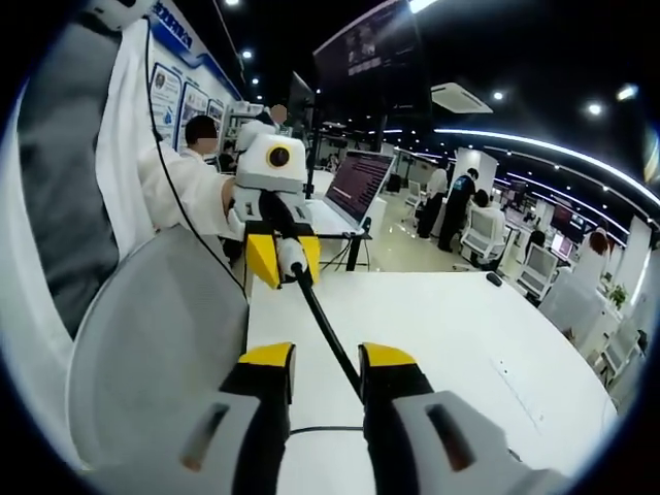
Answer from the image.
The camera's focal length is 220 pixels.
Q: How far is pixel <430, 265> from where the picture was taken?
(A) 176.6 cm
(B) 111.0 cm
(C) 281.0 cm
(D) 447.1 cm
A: C
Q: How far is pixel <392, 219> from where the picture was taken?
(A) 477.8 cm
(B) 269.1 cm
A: A
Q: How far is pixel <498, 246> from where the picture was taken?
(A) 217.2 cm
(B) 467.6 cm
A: A
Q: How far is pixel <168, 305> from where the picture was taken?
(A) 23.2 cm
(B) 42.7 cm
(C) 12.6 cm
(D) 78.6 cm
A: A
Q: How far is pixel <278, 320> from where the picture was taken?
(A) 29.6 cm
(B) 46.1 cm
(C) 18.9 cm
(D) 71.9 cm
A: B
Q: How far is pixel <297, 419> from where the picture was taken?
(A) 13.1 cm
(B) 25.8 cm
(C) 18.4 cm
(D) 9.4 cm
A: B
